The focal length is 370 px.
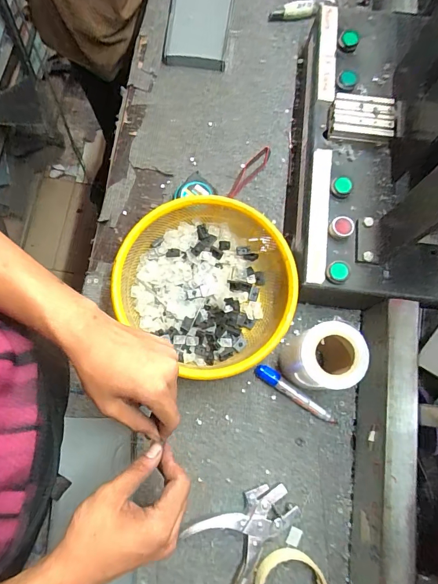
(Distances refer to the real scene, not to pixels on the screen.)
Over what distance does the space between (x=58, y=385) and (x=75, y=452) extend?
0.09m

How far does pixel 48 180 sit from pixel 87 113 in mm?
321

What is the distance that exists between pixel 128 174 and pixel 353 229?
1.135 feet

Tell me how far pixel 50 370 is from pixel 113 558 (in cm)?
26.2

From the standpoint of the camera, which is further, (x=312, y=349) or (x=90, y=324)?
(x=312, y=349)

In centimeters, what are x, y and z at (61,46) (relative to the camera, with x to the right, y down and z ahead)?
(-46.2, -71.5, 108.7)

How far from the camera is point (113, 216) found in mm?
564

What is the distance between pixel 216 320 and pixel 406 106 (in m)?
0.38

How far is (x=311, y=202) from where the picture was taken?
1.741 feet

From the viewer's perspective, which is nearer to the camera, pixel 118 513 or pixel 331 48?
pixel 118 513

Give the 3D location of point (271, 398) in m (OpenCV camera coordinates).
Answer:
(0.072, 0.151, 0.520)

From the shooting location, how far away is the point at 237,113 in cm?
62.7

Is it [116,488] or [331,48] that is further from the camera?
[331,48]

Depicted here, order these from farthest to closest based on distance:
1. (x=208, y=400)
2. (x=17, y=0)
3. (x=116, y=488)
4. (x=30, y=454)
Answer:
(x=17, y=0) > (x=208, y=400) > (x=116, y=488) > (x=30, y=454)

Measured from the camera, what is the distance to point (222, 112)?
24.49 inches

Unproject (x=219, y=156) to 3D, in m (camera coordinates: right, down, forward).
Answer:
(-0.002, -0.213, 0.603)

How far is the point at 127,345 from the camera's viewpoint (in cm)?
35.6

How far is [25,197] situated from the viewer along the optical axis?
4.512ft

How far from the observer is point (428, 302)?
49.7cm

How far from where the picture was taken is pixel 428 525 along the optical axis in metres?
0.46

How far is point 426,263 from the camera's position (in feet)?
1.63

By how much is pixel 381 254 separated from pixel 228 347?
0.23 metres

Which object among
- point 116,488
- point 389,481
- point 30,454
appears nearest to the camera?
point 30,454
